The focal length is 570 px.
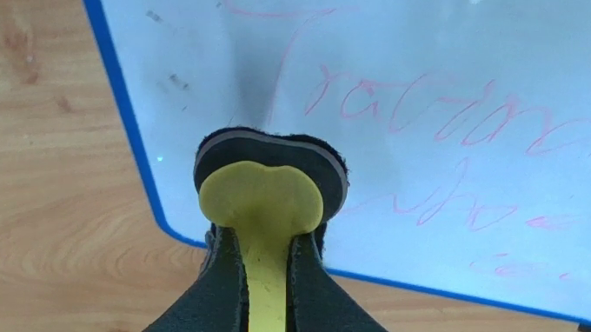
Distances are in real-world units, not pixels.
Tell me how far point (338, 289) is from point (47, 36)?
217mm

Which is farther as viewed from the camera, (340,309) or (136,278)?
(136,278)

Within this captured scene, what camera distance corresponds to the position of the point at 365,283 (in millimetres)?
325

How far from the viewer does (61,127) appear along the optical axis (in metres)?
0.277

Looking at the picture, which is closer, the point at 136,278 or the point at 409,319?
the point at 136,278

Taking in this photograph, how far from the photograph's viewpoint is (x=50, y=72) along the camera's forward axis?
0.266 metres

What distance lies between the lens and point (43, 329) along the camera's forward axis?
32.3 centimetres

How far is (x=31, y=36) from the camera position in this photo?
25.9 cm

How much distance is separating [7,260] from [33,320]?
41mm

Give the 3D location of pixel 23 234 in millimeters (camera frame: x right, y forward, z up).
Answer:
(-147, 298, -37)

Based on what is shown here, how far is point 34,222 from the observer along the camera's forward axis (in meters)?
0.296

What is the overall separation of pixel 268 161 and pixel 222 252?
2.4cm

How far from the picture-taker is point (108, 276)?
1.024 feet

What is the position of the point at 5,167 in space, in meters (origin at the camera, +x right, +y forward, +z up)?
(-0.149, 0.283, -0.001)

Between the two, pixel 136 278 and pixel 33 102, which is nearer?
pixel 33 102

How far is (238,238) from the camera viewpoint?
0.431 feet

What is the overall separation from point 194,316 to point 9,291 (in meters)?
0.271

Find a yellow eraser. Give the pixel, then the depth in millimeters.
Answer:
(262, 195), 130 millimeters
